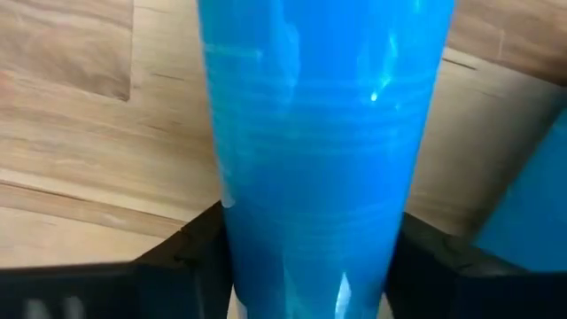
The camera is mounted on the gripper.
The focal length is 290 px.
How far is the surface at x=552, y=71 from where the picture was taken, in inches? No need to be exact.

3 inches

Which lies at the greater depth: the surface at x=419, y=275 or the surface at x=132, y=131?

the surface at x=132, y=131

How far does the surface at x=544, y=94 lie from the point of view of this shot, in inches? No need to be exact.

3 inches

What is the Euclidean distance between the surface at x=150, y=193 and the surface at x=503, y=175, in inches? No need to be exact.

5 inches

Checking: how far is the surface at x=503, y=175 from my camera right now, in inches? No need to be exact.

4 inches

